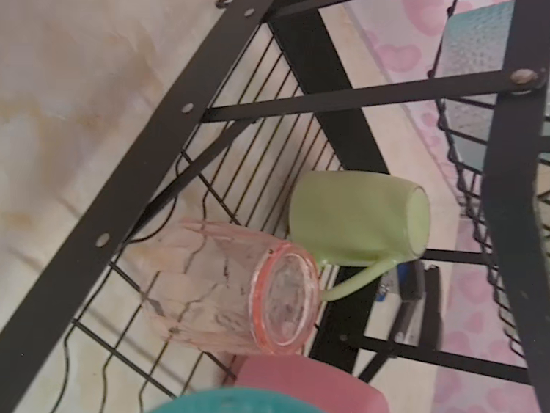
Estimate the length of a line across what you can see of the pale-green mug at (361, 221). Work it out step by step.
Physical size ≈ 9.1 cm
Opposite edges: (335, 171), (387, 270)
Apparent size = sqrt((387 - 335)^2 + (270 - 171)^2) = 112 px
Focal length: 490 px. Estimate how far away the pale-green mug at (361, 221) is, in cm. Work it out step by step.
Depth = focal length * physical size / apparent size = 490 * 9.1 / 112 = 39.8 cm
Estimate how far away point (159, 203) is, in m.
0.27
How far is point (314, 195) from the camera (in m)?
0.44
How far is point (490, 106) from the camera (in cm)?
20.9
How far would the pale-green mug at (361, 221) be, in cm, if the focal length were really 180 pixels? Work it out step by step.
Depth = focal length * physical size / apparent size = 180 * 9.1 / 112 = 14.6 cm
